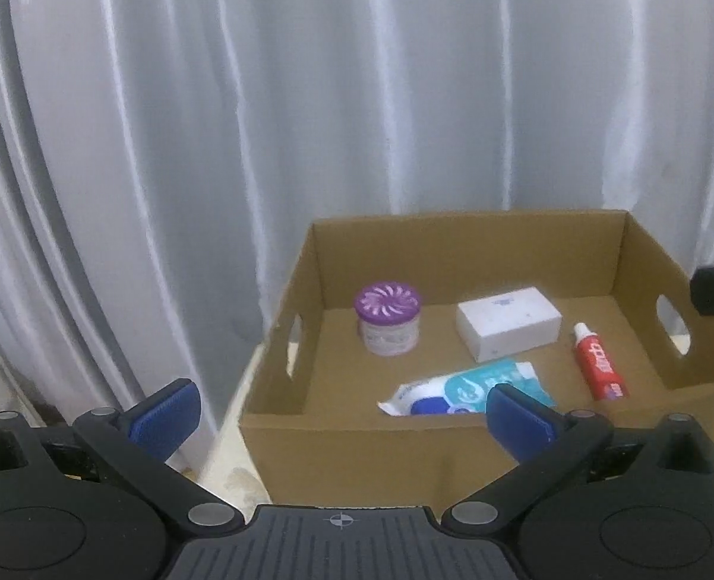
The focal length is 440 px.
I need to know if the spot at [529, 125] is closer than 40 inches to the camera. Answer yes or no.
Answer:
Yes
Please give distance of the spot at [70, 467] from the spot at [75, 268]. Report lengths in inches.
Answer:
About 24.0 inches
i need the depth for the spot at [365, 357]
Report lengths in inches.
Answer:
About 16.8 inches
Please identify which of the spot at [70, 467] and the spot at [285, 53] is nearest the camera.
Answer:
The spot at [70, 467]
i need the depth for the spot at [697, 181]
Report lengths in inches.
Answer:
About 17.2 inches
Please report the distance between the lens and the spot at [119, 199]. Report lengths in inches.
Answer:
About 18.1 inches
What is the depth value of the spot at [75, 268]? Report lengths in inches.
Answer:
About 22.1 inches
